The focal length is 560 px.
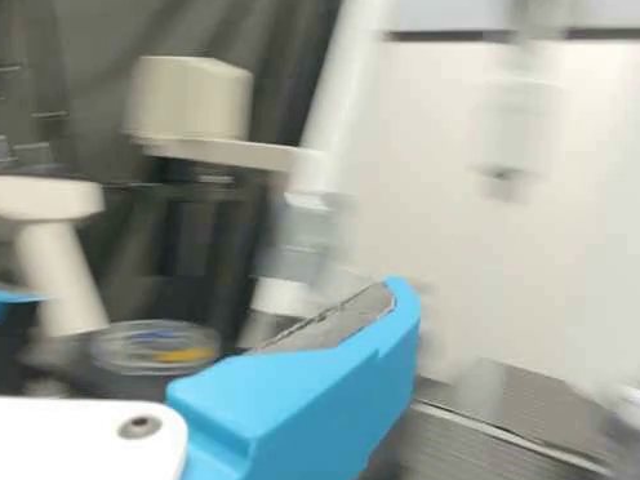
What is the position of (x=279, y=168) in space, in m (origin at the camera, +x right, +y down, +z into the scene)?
(-0.032, -0.057, 0.446)

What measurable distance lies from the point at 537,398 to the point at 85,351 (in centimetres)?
45.7

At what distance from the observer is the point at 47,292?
1.989 feet

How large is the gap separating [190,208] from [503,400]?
1.225ft

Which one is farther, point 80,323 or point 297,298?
point 80,323

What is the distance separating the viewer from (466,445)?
48.2cm

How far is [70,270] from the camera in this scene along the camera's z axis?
610 millimetres

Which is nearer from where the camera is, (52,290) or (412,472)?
(412,472)

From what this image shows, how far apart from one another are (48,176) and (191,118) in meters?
0.272

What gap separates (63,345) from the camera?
0.526 m

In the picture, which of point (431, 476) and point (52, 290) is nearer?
point (431, 476)

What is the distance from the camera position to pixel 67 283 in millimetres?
603

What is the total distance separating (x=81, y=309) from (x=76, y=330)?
0.93 inches

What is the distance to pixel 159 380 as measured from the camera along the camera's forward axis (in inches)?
18.53

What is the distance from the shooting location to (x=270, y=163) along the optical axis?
17.78 inches

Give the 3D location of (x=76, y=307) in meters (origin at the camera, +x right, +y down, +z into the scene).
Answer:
(-0.252, 0.070, 0.592)

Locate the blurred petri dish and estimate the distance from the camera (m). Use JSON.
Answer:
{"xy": [152, 347], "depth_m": 0.540}

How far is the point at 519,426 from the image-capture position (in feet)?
1.750
